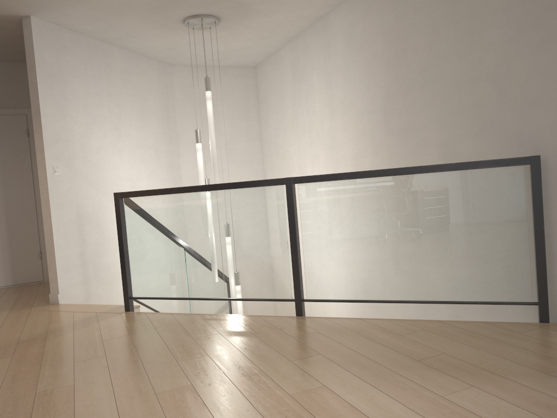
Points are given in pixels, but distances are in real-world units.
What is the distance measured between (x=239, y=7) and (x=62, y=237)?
280 cm

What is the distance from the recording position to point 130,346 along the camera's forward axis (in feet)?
10.1

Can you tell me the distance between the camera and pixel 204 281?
3.77 m

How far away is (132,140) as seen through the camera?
5706 millimetres

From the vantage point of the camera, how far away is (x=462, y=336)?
2.77m

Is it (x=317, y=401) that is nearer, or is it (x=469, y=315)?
(x=317, y=401)

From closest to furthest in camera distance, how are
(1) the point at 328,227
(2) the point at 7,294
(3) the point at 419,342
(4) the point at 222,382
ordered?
1. (4) the point at 222,382
2. (3) the point at 419,342
3. (1) the point at 328,227
4. (2) the point at 7,294

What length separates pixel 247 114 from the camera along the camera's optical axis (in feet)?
22.9

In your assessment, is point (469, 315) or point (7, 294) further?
point (7, 294)

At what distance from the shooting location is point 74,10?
4.42 meters

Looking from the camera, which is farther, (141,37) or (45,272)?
(45,272)

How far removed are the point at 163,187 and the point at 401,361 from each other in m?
4.43

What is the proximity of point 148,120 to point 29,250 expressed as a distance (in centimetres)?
215

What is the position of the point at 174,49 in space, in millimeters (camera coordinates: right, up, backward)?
(-1261, 1933, -5841)

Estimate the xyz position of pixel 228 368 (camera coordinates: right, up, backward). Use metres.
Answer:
(-0.27, -0.85, -2.57)

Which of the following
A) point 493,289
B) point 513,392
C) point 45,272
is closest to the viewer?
point 513,392

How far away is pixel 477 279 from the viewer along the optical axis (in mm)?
3033

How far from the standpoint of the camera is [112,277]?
5256 millimetres

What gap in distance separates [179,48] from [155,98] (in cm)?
74

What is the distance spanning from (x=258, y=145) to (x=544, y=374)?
5375 mm

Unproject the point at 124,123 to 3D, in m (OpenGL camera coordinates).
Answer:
(-1.79, 0.99, -5.59)

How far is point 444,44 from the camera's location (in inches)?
140

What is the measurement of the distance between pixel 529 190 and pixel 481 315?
3.30 ft
